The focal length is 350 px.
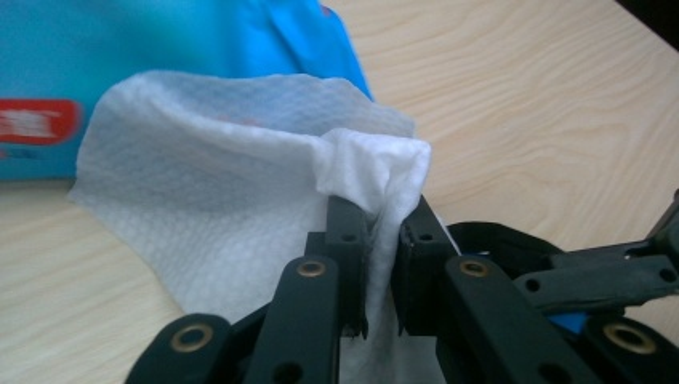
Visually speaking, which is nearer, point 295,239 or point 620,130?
point 295,239

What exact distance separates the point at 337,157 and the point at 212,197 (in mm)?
37

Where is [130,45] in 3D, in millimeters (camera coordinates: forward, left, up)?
(83, 50, 35)

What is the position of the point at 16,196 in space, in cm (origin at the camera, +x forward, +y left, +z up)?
(10.4, 9.8, -0.1)

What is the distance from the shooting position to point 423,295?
0.230ft

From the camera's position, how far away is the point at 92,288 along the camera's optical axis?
0.323 feet

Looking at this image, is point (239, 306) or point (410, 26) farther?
point (410, 26)

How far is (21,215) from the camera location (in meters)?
0.102

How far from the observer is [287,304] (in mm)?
55

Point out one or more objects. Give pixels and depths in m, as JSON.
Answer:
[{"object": "white wipe", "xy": [223, 208], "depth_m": 0.097}]

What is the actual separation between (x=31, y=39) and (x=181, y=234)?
0.180 ft

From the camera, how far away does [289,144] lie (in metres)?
0.090

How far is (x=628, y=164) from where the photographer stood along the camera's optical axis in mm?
215

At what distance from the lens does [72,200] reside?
0.355ft

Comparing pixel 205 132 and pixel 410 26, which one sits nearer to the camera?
pixel 205 132

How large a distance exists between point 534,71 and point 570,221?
11.9 cm

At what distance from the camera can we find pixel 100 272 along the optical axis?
0.101 meters

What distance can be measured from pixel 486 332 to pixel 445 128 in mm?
145
